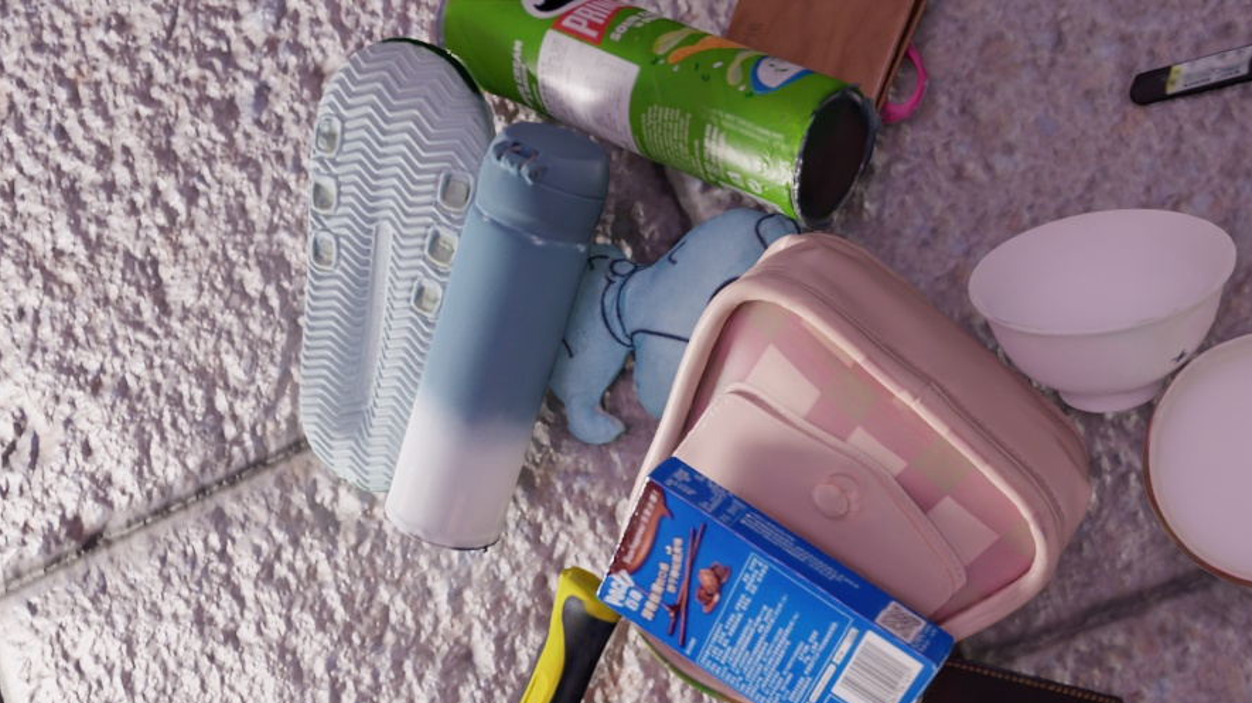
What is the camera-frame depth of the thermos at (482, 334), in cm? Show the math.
Opposite edges: (560, 126), (436, 545)
Real span across the view ≈ 22.4 cm
Apparent span = sqrt((560 - 436)^2 + (545 - 126)^2) = 437 px
Focal length ≈ 1300 px
Distance from the camera = focal length * real span / apparent span = 1300 * 22.4 / 437 = 66.6 cm
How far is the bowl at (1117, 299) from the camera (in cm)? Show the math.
Opposite edges: (969, 278), (1231, 277)
Real span across the view ≈ 12.2 cm
Apparent span = sqrt((1231 - 969)^2 + (278 - 277)^2) = 262 px
Distance from the camera = focal length * real span / apparent span = 1300 * 12.2 / 262 = 60.5 cm
